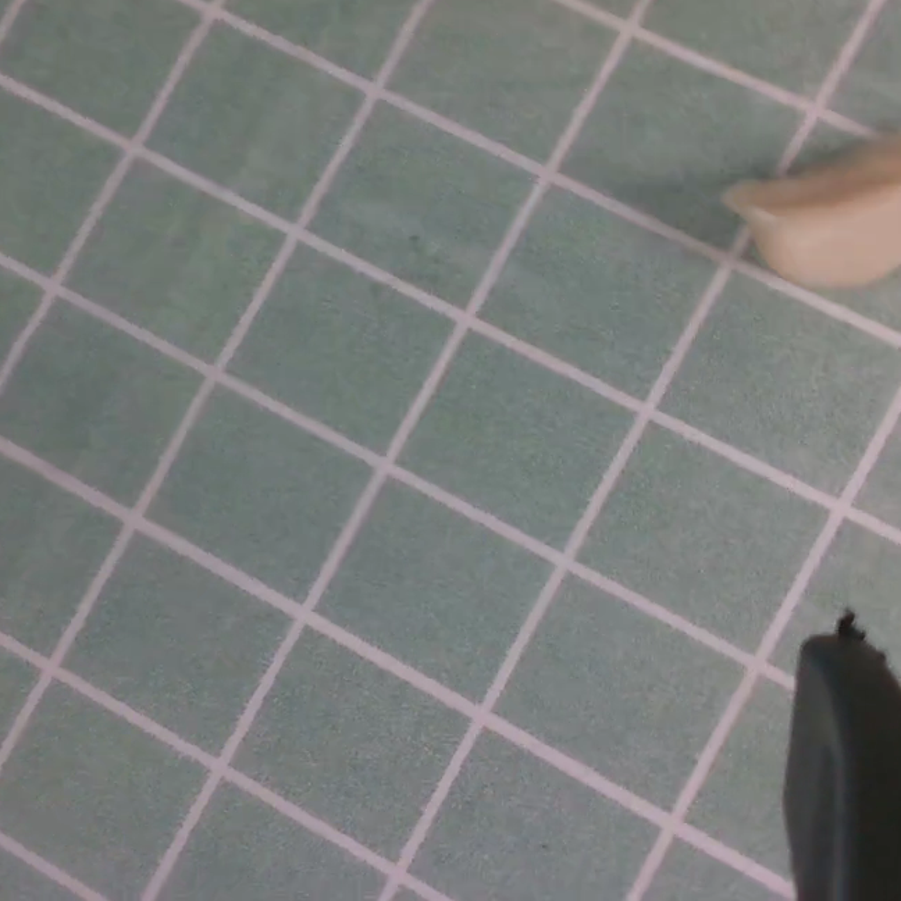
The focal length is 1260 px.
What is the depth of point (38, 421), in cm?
31.6
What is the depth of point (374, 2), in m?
0.32
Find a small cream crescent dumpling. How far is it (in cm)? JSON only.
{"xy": [850, 217], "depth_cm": 26.8}
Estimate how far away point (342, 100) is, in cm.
31.4
